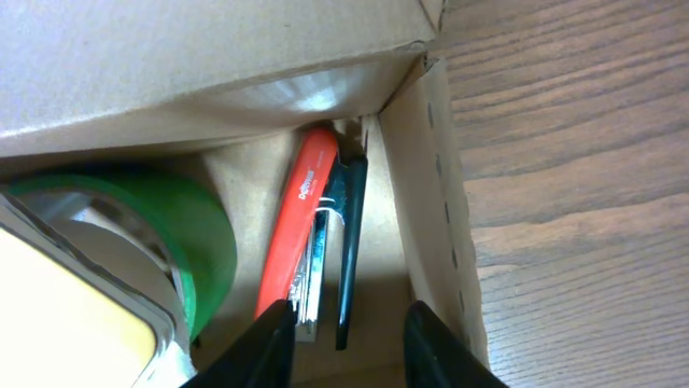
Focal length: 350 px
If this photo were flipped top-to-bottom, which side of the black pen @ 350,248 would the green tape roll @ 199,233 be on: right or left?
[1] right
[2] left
2

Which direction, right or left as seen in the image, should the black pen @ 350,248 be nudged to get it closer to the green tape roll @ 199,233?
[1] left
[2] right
1

